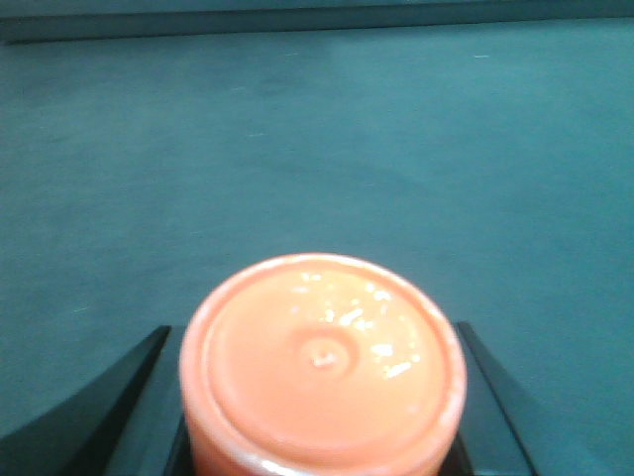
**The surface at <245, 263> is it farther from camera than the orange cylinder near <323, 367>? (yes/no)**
Yes.

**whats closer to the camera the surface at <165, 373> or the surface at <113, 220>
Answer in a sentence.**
Of the surface at <165, 373> and the surface at <113, 220>, nearest the camera position is the surface at <165, 373>.

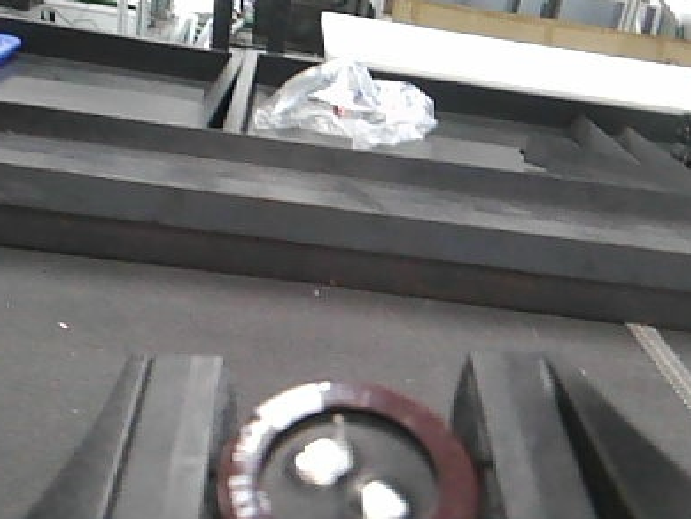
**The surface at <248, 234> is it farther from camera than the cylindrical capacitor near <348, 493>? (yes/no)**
Yes.

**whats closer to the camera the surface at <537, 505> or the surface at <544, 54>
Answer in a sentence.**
Of the surface at <537, 505> and the surface at <544, 54>, nearest the camera position is the surface at <537, 505>.

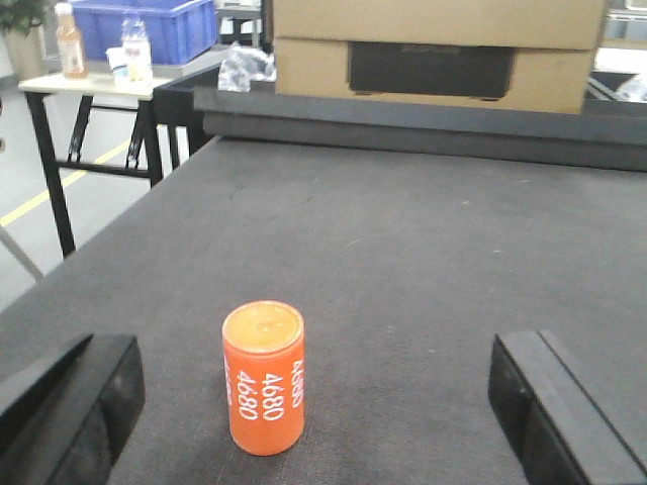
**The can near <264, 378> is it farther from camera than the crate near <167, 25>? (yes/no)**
No.

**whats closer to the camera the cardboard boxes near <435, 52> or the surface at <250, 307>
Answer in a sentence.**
Of the cardboard boxes near <435, 52> and the surface at <250, 307>, nearest the camera position is the surface at <250, 307>.

